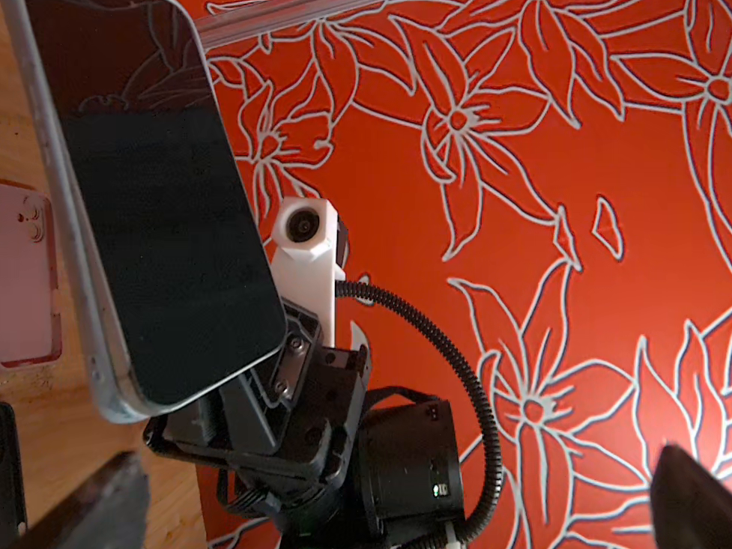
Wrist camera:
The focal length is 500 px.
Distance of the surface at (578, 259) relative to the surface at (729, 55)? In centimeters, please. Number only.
37
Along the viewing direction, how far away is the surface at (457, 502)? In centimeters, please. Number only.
31
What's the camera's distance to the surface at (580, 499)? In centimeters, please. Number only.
72
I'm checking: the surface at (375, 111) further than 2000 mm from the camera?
nope
